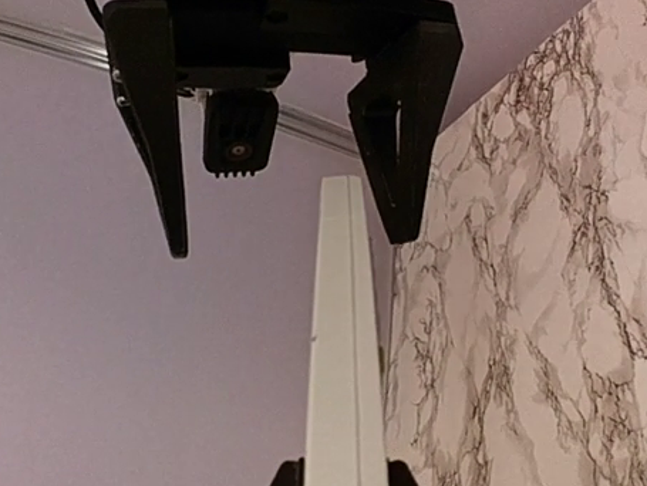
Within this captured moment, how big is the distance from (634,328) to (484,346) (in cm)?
19.7

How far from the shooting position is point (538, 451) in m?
0.39

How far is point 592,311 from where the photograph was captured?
381mm

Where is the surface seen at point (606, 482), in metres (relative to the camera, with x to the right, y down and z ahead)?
(0.226, 0.195, 0.309)

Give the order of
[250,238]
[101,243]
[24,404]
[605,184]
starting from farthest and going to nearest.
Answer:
[250,238], [101,243], [24,404], [605,184]

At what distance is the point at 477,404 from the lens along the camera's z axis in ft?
1.61

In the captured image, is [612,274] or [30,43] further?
[30,43]

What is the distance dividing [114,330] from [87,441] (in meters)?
0.15

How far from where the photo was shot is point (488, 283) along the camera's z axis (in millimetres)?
534

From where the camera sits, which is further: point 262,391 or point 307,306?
point 307,306

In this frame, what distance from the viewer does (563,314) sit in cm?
41.4

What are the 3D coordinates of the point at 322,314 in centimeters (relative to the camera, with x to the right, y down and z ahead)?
(0.0, 1.7, 11.2)

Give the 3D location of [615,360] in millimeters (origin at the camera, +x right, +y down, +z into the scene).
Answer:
(242, 100, 343)

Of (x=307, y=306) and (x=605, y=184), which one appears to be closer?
(x=605, y=184)

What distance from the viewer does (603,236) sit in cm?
39.1

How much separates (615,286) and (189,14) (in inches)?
15.26

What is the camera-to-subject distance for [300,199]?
30.25 inches

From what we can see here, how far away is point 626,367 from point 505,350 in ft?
0.51

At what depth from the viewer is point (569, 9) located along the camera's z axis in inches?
20.12

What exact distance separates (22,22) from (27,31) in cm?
2.3

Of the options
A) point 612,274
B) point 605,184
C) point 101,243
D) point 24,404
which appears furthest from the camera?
point 101,243

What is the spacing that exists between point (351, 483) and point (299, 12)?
131 millimetres

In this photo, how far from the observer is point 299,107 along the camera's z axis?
0.79m
